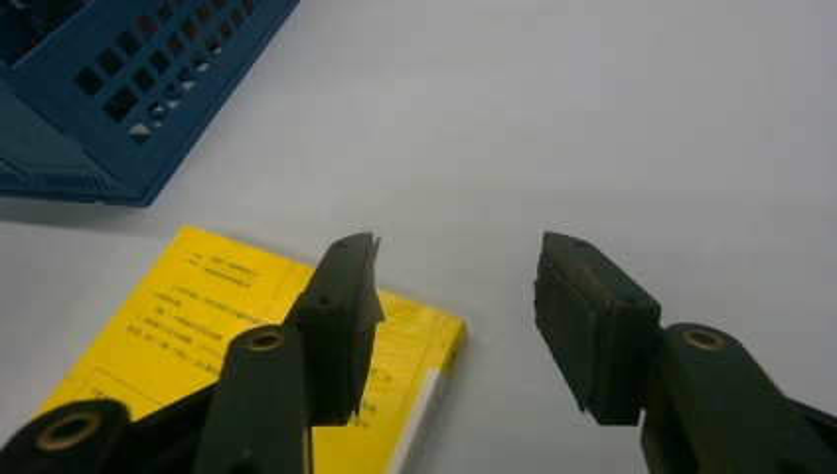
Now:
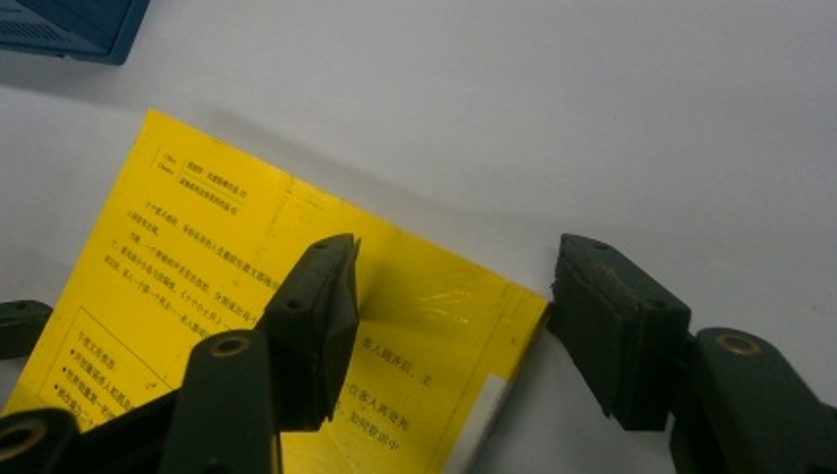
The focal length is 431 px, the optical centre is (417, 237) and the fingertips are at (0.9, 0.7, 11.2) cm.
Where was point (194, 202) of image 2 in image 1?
[214, 282]
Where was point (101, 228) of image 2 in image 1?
[128, 306]
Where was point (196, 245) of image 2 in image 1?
[213, 311]
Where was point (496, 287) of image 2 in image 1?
[431, 314]
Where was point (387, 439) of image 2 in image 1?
[362, 421]
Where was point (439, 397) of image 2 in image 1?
[397, 386]
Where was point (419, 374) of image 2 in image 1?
[383, 371]
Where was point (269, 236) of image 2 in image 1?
[274, 299]
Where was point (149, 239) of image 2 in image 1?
[171, 311]
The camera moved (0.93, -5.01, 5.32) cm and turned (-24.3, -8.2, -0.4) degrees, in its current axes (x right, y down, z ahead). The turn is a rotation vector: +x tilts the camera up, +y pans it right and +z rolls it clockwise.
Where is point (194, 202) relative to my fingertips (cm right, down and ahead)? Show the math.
Match in image 1: (214, 282)
Lens distortion: small
With the camera's turn undone = (214, 282) rotated by (24.3, 8.2, 0.4) degrees = (279, 95)
Parallax in y = 95 - 202 = -107 px
Pixels from centre = 95 - 237 = -142 px
Depth = (focal length * move down - pixels from centre * move ahead) / parallax = (431 * (-5.01) - (-142) * 5.32) / (-107) = (-2159.31 - (-755.44)) / (-107) = -1403.87 / (-107) = 13.1 cm
Right of the camera = (x - centre x) * depth / focal length = (194 - 417) * 13.1 / 431 = -6.8 cm
Down from the camera = (y - centre y) * depth / focal length = (202 - 237) * 13.1 / 431 = -1.1 cm
From the fingertips = (right, down, depth) - fingertips = (-6.8, -1.1, 13.1) - (0.9, 0.7, 11.2) = (-7.7, -1.8, 1.9) cm
Between the fingers? no
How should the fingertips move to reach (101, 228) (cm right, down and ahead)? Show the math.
Match in image 1: (128, 306)
Lens distortion: small
With the camera's turn undone = (128, 306) rotated by (24.3, 8.2, 0.4) degrees = (205, 120)
Parallax in y = 120 - 228 = -108 px
Pixels from centre = 120 - 237 = -117 px
Depth = (focal length * move down - pixels from centre * move ahead) / parallax = (431 * (-5.01) - (-117) * 5.32) / (-108) = (-2159.31 - (-622.44)) / (-108) = -1536.87 / (-108) = 14.2 cm
Right of the camera = (x - centre x) * depth / focal length = (101 - 417) * 14.2 / 431 = -10.4 cm
Down from the camera = (y - centre y) * depth / focal length = (228 - 237) * 14.2 / 431 = -0.3 cm
From the fingertips = (right, down, depth) - fingertips = (-10.4, -0.3, 14.2) - (0.9, 0.7, 11.2) = (-11.3, -1.0, 3.0) cm
Between the fingers? no
